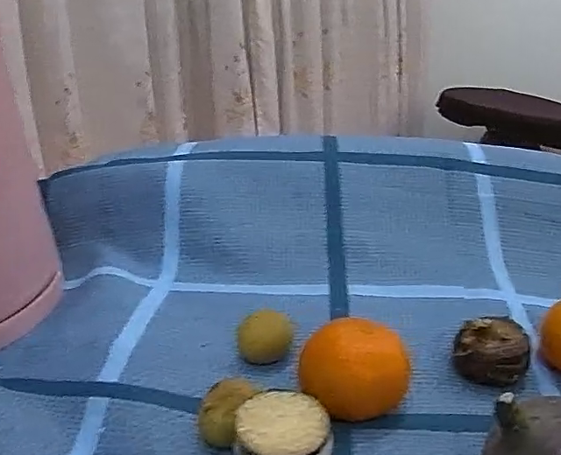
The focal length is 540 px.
What is the depth value of the spot at pixel [175, 339]? Give it in inches. Reply in plain English.
Answer:
Maybe 10.3 inches.
Which is the far one, the spot at pixel [227, 248] or the spot at pixel [39, 323]? Reply in plain English.
Answer:
I'd go with the spot at pixel [227, 248].
How far from the camera would you say the spot at pixel [288, 443] is? Give it in inches. Reply in plain English.
Answer:
It's 6.5 inches away.
Tell me the distance from the camera to the spot at pixel [227, 28]. Give it in inches. Reply in plain English.
Answer:
Somewhere near 51.3 inches.
In this picture, how far from the camera is the spot at pixel [518, 111]? Give it in inches. Reply in plain English.
Answer:
About 74.6 inches from the camera.
distance camera the spot at pixel [33, 374]
Give it in inches. Reply in plain English.
Answer:
About 9.3 inches.
